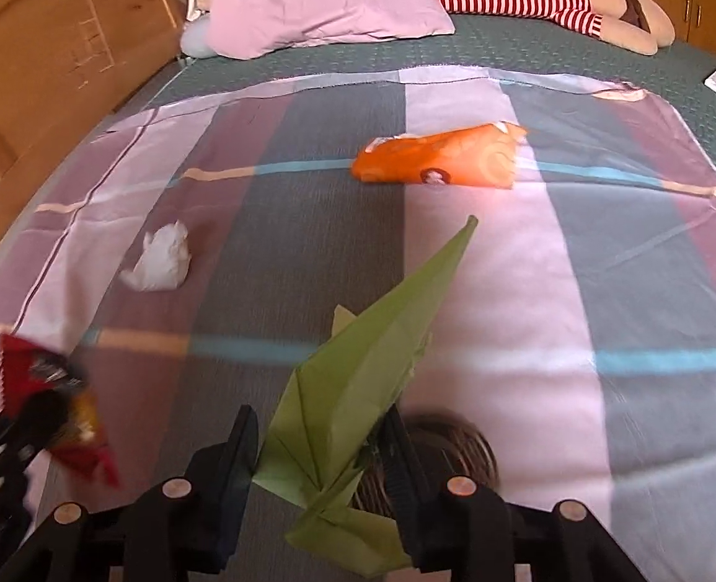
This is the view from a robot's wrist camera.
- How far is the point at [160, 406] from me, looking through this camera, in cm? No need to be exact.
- 23 centimetres
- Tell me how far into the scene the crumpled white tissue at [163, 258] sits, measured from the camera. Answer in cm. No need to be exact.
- 27 centimetres
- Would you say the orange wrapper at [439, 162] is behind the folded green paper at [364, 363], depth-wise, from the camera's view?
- yep
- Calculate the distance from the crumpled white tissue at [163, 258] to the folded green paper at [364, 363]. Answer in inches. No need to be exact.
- 9 inches
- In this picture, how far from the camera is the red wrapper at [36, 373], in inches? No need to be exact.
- 5 inches
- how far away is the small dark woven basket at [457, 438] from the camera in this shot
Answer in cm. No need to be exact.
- 20 centimetres
